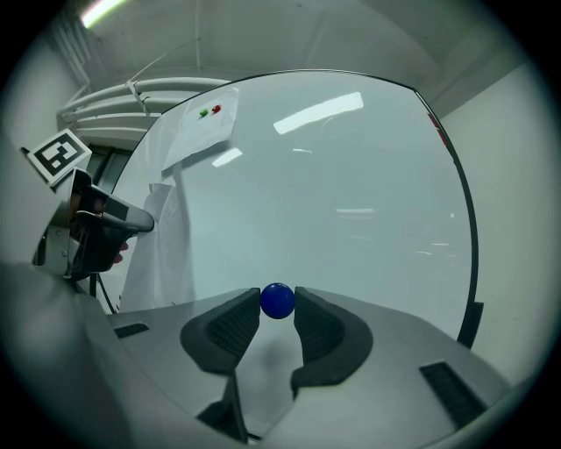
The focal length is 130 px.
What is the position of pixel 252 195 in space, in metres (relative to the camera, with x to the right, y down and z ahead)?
(-0.037, -0.036, 0.175)

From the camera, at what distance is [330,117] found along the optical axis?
7.64 inches

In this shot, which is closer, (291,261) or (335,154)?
(291,261)

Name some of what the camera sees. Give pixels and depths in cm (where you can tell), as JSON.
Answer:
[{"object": "small blue ball magnet", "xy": [277, 302], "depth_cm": 9.8}, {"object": "held sheet", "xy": [161, 245]}]

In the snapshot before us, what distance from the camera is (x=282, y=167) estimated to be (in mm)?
179

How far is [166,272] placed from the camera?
0.499 ft

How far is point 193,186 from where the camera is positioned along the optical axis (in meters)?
0.208

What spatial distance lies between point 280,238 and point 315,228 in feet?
0.135

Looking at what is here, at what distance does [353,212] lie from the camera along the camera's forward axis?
0.468 feet

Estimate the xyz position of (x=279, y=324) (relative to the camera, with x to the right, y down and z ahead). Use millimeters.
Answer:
(-1, 111, 123)

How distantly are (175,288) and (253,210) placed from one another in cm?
15.8

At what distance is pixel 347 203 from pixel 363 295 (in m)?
0.105

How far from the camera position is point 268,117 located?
224 mm

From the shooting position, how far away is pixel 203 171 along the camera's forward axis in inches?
8.39

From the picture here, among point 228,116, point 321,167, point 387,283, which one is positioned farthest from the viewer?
point 228,116

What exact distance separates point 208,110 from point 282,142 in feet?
1.057

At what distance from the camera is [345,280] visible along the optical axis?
0.406 feet

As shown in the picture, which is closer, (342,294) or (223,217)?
(342,294)
